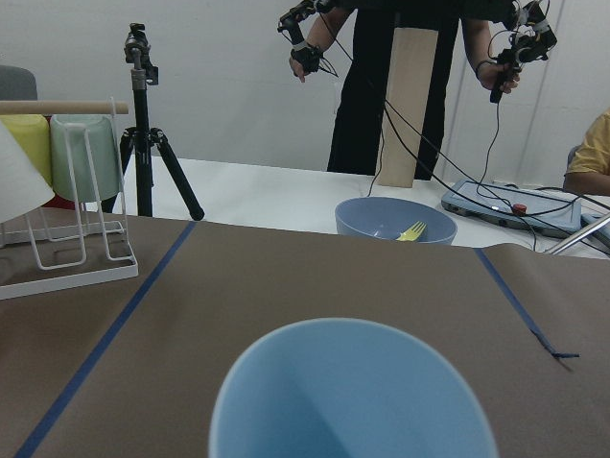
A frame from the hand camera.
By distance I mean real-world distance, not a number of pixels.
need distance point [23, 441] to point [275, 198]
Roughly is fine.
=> Straight-line distance, point [23, 441] to point [275, 198]: 79 cm.
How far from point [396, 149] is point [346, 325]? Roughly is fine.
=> In the real scene, point [346, 325] and point [396, 149] are separated by 101 cm, point to point.
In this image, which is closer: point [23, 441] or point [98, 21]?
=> In this photo, of point [23, 441] and point [98, 21], the one closer to the camera is point [23, 441].
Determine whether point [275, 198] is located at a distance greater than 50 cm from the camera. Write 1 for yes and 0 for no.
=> 1
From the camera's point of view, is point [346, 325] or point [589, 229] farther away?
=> Of point [589, 229] and point [346, 325], the camera is farther from point [589, 229].
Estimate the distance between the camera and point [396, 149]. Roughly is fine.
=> From the lens, point [396, 149] is about 116 cm away.
